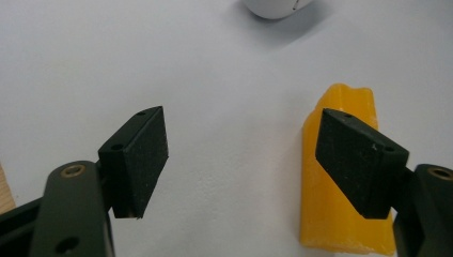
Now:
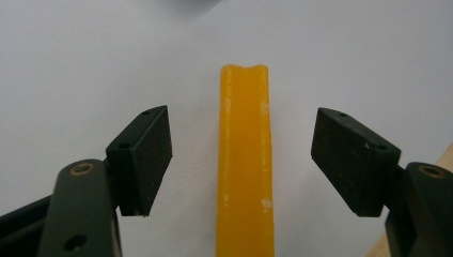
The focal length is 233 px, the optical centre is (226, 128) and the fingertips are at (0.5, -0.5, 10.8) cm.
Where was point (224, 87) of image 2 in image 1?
[337, 99]
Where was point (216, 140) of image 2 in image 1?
[297, 151]
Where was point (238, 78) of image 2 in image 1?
[347, 95]
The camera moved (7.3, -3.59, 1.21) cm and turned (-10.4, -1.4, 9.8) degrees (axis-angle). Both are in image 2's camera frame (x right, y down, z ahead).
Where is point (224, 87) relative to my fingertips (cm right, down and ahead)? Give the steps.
Same point in image 1: (337, 99)
Lens distortion: small
Without the rotation = (337, 99) rotated by (10.4, 1.4, -9.8) degrees = (339, 34)
Shift in x = 339 - 224 = 115 px
Pixels from centre = 339 - 226 = 113 px
Depth = (focal length * move right - pixels from centre * move ahead) / shift = (233 * 7.3 - 113 * 1.21) / 115 = (1700.9 - 136.73) / 115 = 1564.17 / 115 = 13.6 cm
Right of the camera = (x - centre x) * depth / focal length = (224 - 226) * 13.6 / 233 = -0.1 cm
Down from the camera = (y - centre y) * depth / focal length = (87 - 128) * 13.6 / 233 = -2.4 cm
From the fingertips = (right, down, depth) - fingertips = (-0.1, -2.4, 13.6) - (0.5, -0.5, 10.8) = (-0.6, -1.9, 2.8) cm
Would closing now pinch that exact spot? no
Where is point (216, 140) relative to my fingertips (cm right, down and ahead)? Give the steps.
Same point in image 1: (297, 151)
Lens distortion: small
Without the rotation = (297, 151) rotated by (10.4, 1.4, -9.8) degrees = (303, 96)
Shift in x = 303 - 216 = 87 px
Pixels from centre = 303 - 226 = 77 px
Depth = (focal length * move right - pixels from centre * move ahead) / shift = (233 * 7.3 - 77 * 1.21) / 87 = (1700.9 - 93.17) / 87 = 1607.73 / 87 = 18.5 cm
Right of the camera = (x - centre x) * depth / focal length = (216 - 226) * 18.5 / 233 = -0.8 cm
Down from the camera = (y - centre y) * depth / focal length = (140 - 128) * 18.5 / 233 = 1.0 cm
From the fingertips = (right, down, depth) - fingertips = (-0.8, 1.0, 18.5) - (0.5, -0.5, 10.8) = (-1.3, 1.5, 7.7) cm
Would closing now pinch that exact spot? no
